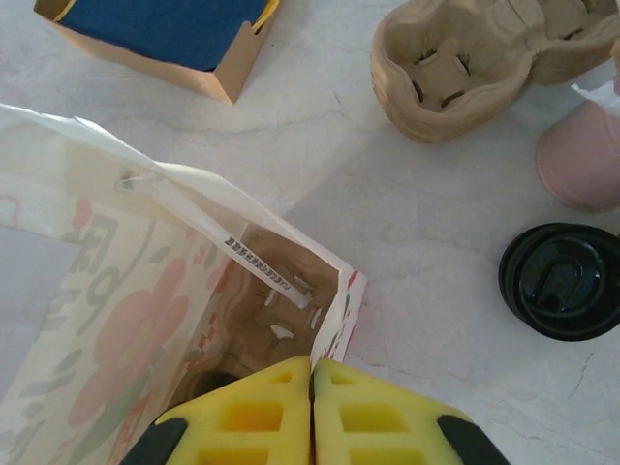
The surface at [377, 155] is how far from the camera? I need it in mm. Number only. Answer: 366
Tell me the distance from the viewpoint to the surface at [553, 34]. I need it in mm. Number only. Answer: 306
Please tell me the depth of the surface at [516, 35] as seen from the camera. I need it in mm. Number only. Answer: 280
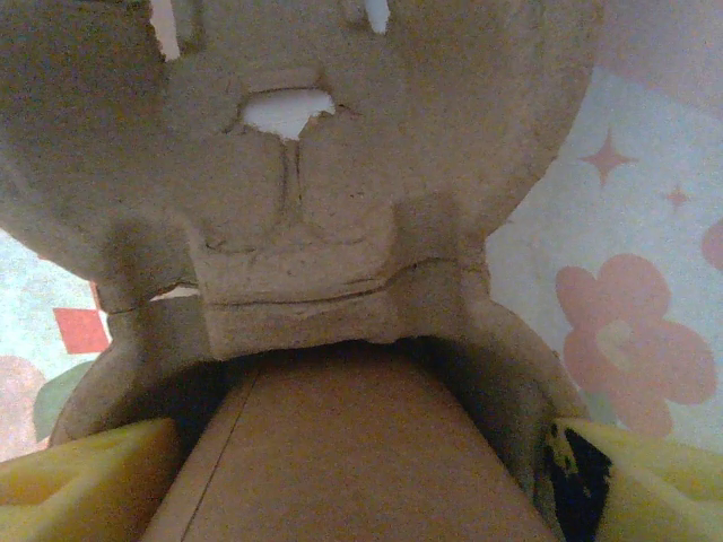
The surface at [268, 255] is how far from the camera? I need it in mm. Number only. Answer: 82
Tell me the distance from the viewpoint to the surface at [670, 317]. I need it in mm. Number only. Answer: 117
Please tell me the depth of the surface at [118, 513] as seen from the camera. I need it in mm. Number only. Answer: 71
